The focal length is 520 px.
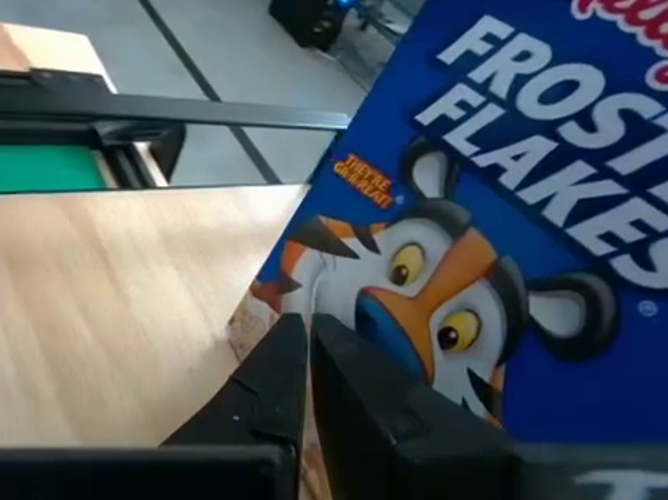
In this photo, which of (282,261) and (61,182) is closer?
(282,261)

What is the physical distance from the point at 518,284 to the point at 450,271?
0.44 inches

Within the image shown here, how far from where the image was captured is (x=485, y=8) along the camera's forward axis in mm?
81

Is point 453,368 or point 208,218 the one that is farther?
point 208,218

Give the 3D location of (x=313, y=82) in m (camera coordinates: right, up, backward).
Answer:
(-0.117, 0.900, -2.783)

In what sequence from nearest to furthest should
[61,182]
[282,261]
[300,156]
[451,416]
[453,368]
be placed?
[451,416], [453,368], [282,261], [61,182], [300,156]

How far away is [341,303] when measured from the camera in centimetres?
10.5

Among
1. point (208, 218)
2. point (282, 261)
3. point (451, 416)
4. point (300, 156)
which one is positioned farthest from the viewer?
point (300, 156)

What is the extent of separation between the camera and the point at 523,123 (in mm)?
78

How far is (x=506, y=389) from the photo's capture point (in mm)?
83

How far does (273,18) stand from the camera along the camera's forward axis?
3.223 m

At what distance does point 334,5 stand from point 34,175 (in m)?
3.066

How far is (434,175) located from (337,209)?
23 mm

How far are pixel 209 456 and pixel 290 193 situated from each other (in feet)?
0.567

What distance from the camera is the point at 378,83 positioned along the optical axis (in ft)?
0.313

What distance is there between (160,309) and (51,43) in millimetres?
442

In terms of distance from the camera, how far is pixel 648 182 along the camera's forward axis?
6.8 centimetres

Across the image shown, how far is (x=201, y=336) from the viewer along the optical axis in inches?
5.32

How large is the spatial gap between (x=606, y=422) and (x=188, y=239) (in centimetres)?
12.0

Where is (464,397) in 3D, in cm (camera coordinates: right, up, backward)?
(2.1, -2.4, -8.8)

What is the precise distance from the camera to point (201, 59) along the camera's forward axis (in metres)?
2.360

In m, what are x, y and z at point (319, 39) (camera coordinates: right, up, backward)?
(-0.093, 1.276, -3.144)
